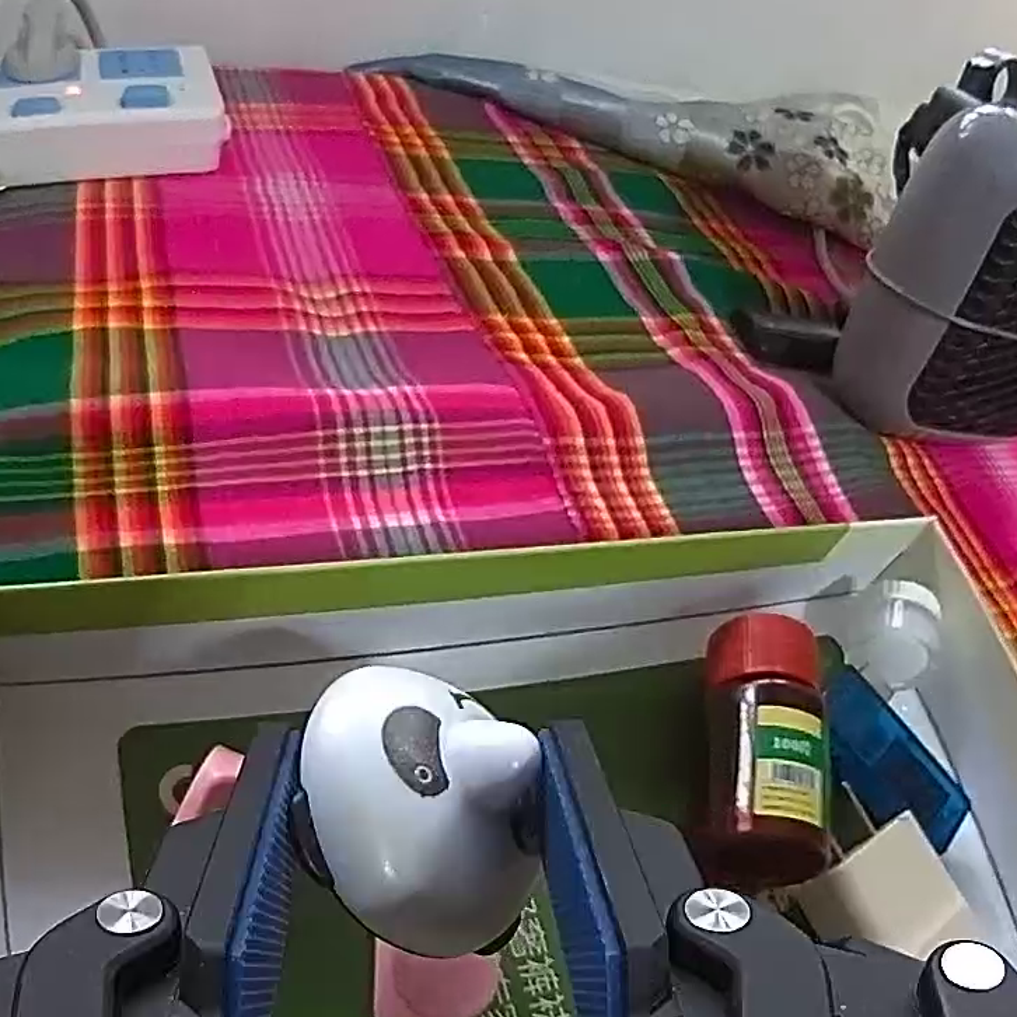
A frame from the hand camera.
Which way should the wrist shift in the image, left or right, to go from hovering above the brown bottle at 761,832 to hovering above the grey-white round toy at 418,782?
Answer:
Left
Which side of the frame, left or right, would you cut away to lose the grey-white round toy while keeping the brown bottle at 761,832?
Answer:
Left
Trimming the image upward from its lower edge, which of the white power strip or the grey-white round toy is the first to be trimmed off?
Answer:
The grey-white round toy
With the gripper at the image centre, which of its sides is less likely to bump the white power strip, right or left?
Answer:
Right
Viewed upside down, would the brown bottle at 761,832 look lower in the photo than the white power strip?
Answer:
No
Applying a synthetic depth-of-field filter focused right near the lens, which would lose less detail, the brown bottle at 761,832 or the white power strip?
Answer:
The brown bottle
